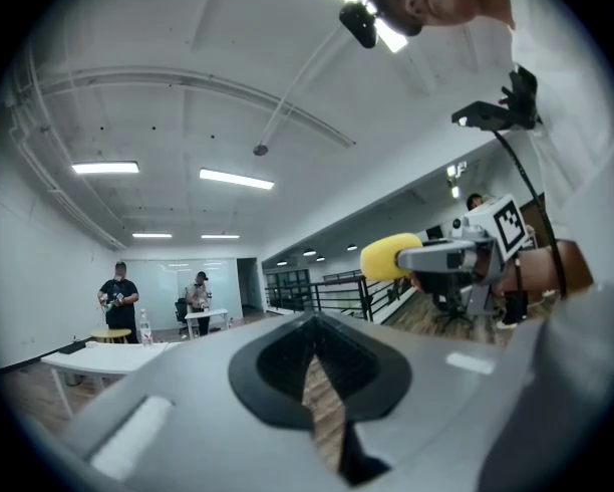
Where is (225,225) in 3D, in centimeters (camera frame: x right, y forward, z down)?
(-315.1, 537.6, -77.9)

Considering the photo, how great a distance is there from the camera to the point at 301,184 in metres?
3.714

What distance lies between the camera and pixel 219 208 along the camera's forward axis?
419.8 centimetres

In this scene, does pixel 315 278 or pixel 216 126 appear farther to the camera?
pixel 315 278

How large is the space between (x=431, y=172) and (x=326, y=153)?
79.99 inches

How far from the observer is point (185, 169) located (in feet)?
7.869

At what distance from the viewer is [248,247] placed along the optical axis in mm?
5870

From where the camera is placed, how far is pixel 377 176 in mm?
2172

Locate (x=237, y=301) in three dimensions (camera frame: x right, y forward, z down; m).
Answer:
(-2.563, 5.120, 2.064)

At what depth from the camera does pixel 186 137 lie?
1746mm

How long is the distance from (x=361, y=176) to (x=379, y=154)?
483 millimetres

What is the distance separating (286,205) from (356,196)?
2375mm

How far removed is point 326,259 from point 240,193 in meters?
4.282

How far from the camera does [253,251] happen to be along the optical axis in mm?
5952

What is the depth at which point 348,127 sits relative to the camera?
6.741ft

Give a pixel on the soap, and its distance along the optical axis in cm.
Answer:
(390, 257), 17.5 cm

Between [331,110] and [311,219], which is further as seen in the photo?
[311,219]

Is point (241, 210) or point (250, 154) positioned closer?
point (250, 154)
